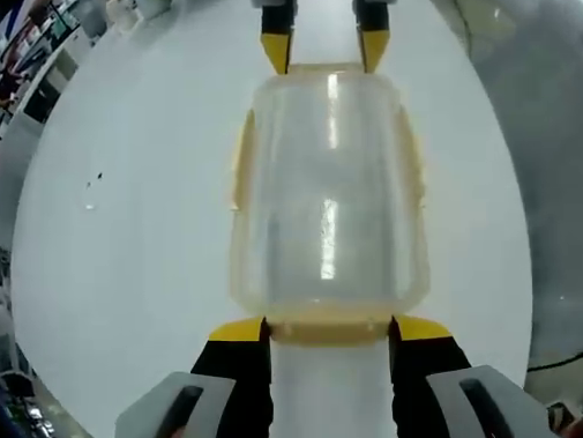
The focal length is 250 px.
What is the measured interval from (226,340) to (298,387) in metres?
0.151

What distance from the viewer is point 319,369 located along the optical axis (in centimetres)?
19.1

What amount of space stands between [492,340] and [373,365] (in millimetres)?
130

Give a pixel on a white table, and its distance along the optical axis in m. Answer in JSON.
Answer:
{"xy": [125, 225], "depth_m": 0.264}

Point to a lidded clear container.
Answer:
(328,202)

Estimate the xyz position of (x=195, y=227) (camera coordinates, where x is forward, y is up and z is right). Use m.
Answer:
(0.246, -0.010, -0.102)

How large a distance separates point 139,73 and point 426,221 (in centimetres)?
55.6

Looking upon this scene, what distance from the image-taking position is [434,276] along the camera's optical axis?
19.5 centimetres

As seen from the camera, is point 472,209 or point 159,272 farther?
point 159,272

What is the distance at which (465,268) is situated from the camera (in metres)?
0.190

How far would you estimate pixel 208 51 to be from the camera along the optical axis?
33.2cm

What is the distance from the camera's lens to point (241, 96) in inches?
11.18

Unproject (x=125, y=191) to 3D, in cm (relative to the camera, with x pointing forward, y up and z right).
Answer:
(27.9, 3.2, -23.1)

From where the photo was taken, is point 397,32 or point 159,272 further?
point 397,32

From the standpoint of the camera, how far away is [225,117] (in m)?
0.278

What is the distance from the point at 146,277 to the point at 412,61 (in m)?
0.444

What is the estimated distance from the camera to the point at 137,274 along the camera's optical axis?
244mm

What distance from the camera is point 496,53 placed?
0.771 ft

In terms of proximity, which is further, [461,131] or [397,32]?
[397,32]
